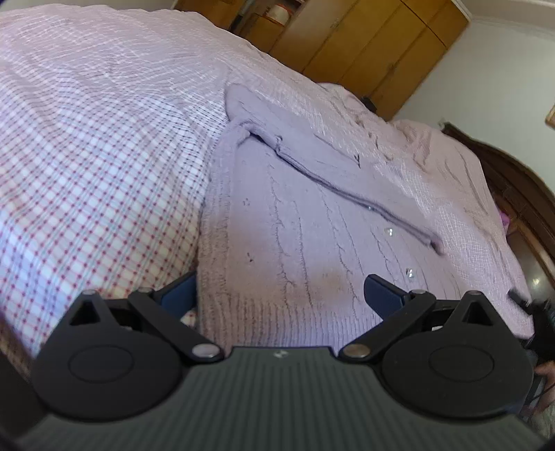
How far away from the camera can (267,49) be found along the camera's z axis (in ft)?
8.224

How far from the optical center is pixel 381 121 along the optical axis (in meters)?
1.488

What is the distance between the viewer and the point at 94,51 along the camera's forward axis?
0.741 ft

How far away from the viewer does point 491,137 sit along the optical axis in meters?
1.564

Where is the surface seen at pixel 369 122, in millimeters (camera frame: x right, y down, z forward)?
(475, -529, 1264)

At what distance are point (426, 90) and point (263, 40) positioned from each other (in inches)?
80.37

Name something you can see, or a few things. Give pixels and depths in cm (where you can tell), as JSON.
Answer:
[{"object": "lilac cable-knit cardigan", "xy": [295, 243]}, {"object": "yellow wooden wardrobe", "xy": [364, 45], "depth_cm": 237.6}, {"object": "pink checked cover", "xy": [87, 167]}]

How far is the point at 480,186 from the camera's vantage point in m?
1.161

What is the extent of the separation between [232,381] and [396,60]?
3.408 metres

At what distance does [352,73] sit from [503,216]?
2310mm

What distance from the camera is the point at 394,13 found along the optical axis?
2.072 metres

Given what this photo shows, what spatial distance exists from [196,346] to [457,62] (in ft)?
11.460

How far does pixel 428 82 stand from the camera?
249.5 cm

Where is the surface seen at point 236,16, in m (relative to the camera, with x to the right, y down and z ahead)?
(-0.568, -2.572, 2.457)

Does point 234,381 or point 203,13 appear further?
point 203,13

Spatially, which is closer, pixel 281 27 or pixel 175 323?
pixel 175 323

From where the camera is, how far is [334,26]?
2254mm
